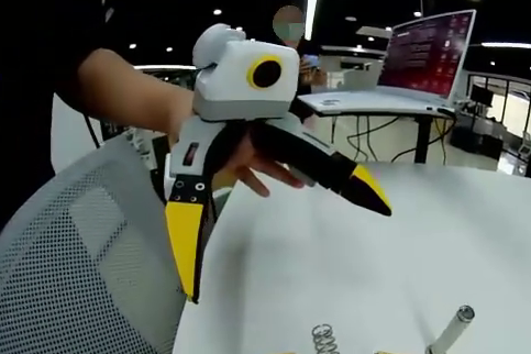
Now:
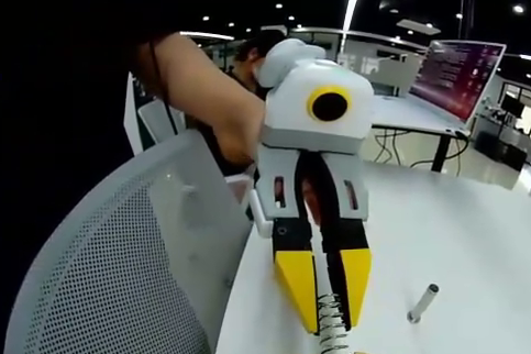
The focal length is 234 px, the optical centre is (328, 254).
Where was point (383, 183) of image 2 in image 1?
hidden
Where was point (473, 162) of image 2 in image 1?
[450, 158]
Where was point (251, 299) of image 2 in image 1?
[203, 346]
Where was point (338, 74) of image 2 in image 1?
moved
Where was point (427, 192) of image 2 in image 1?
[414, 184]
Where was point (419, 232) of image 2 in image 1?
[416, 228]
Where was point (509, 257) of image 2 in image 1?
[523, 241]
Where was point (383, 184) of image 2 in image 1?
hidden
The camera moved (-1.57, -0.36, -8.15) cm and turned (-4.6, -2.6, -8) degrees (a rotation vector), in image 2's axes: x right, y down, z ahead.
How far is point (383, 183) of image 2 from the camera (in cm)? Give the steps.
In image 1: hidden, so can't triangulate
Depth by eye ≈ 47.4 cm
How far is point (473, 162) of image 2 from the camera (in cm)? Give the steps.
In image 1: (450, 158)
Lens distortion: too large to triangulate
Depth by eye ≈ 313.0 cm
